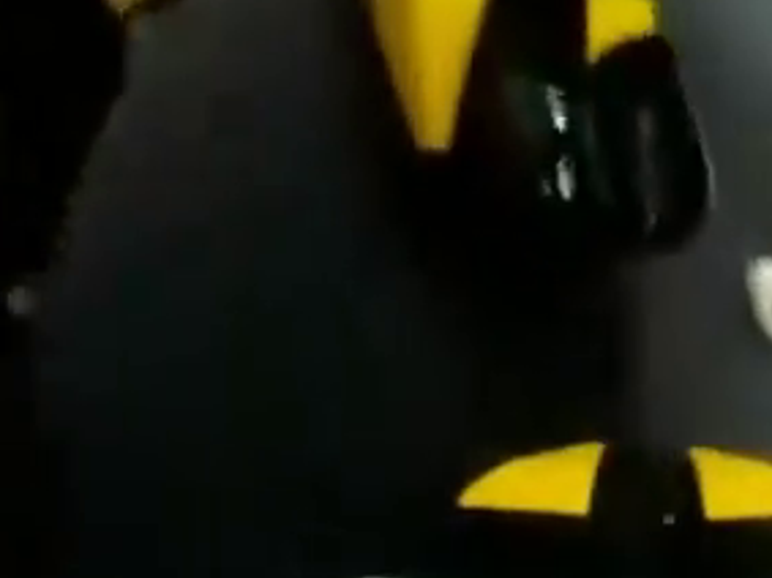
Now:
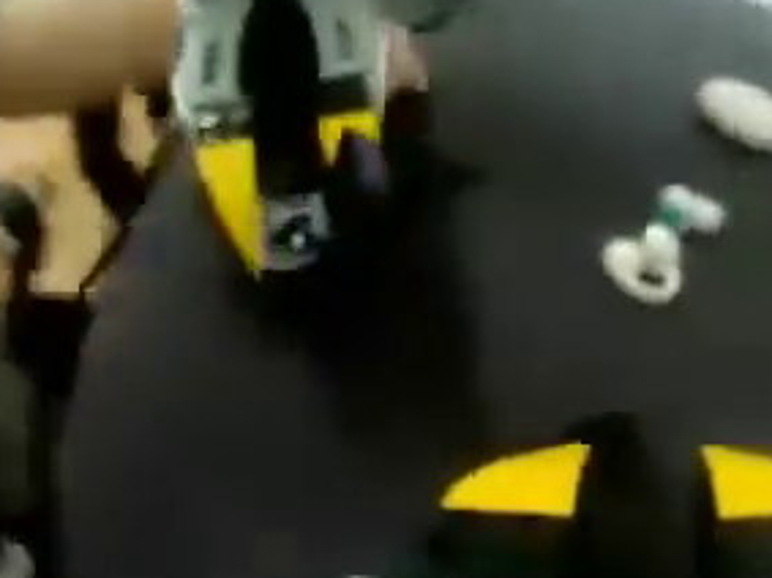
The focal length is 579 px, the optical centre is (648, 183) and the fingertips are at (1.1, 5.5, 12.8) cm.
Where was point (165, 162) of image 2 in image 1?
out of view
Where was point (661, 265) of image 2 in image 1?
out of view
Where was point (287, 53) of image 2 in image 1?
out of view
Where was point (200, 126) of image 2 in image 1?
out of view
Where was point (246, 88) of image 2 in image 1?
out of view
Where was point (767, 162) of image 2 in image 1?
out of view
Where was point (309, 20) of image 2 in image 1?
out of view
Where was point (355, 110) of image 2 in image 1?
out of view
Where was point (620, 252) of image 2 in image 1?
[768, 276]
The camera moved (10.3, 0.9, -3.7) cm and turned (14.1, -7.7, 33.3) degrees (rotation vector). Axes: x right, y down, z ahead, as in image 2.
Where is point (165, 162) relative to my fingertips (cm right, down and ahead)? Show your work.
Match in image 1: out of view, so can't triangulate
Depth by eye ~ 17.7 cm
Right of the camera ~ -20.0 cm
Down from the camera ~ -0.9 cm
From the fingertips = (right, down, depth) - fingertips = (-20.0, -0.9, 17.7) - (1.1, 5.5, 12.8) = (-21.1, -6.4, 4.9) cm
Between the fingers? no
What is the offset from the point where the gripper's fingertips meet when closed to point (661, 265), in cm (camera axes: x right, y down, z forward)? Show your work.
Match in image 1: out of view, so can't triangulate
Depth by eye ~ 20.7 cm
Right of the camera = (x - centre x) * depth / focal length = (661 - 648) * 20.7 / 579 = 0.5 cm
Down from the camera = (y - centre y) * depth / focal length = (265 - 183) * 20.7 / 579 = 2.9 cm
From the fingertips = (right, down, depth) - fingertips = (0.5, 2.9, 20.7) - (1.1, 5.5, 12.8) = (-0.6, -2.6, 7.9) cm
Between the fingers? no
